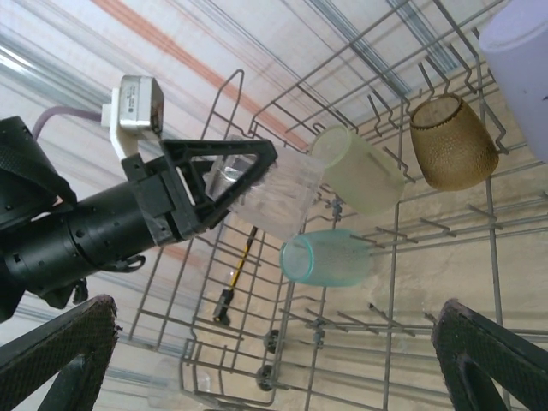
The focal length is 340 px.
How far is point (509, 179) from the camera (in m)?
0.37
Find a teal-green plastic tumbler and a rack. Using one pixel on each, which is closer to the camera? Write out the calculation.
Teal-green plastic tumbler: at (326, 259), depth ≈ 38.7 cm
Rack: at (288, 351), depth ≈ 51.2 cm
Compare the depths: 38.7 < 51.2
Answer: teal-green plastic tumbler
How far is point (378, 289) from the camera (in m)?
0.44
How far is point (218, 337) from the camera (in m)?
0.69
